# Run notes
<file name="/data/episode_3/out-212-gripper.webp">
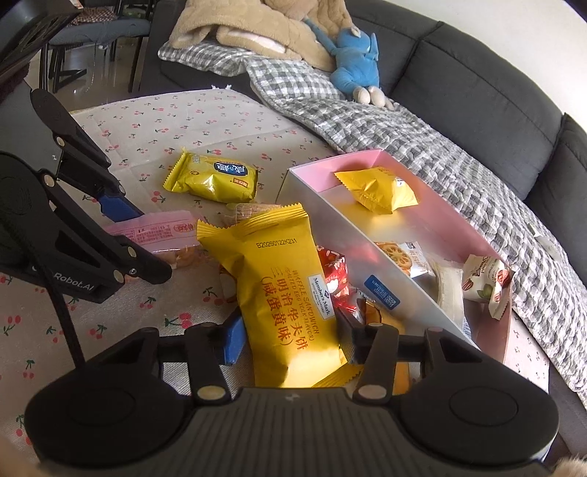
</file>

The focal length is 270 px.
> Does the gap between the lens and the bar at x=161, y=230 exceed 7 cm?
yes
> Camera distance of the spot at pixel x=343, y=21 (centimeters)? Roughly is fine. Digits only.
71
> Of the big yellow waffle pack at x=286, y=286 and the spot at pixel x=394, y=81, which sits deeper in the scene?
spot at pixel x=394, y=81
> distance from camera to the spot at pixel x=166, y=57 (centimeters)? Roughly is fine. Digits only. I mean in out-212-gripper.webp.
61
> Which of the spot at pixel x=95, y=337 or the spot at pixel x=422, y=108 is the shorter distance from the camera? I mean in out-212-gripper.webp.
spot at pixel x=95, y=337
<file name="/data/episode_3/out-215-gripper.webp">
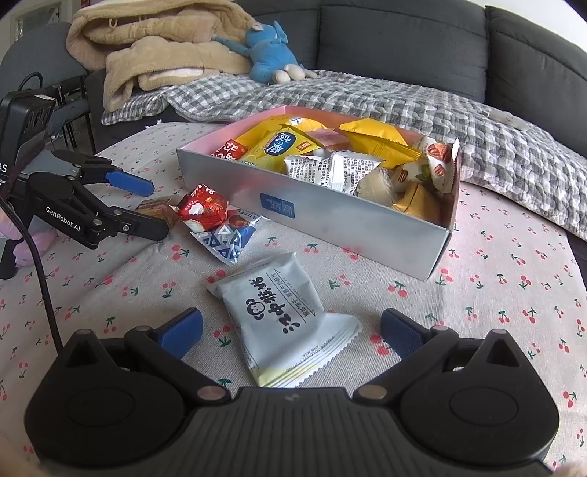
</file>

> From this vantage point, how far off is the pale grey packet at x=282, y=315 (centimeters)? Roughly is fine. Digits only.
13
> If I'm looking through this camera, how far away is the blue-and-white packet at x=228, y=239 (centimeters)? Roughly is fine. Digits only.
18
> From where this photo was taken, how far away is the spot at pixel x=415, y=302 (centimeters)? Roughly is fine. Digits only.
16
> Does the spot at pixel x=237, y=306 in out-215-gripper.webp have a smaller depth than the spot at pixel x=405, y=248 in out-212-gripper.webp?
yes
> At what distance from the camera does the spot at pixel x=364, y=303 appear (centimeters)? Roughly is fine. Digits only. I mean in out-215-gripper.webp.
16
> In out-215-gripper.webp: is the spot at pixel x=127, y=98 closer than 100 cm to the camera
yes
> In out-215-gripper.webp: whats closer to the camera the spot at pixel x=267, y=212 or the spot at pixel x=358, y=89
spot at pixel x=267, y=212
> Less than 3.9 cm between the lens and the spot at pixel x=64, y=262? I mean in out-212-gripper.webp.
no
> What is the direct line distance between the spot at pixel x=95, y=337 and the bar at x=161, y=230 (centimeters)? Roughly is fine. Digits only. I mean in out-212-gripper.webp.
8
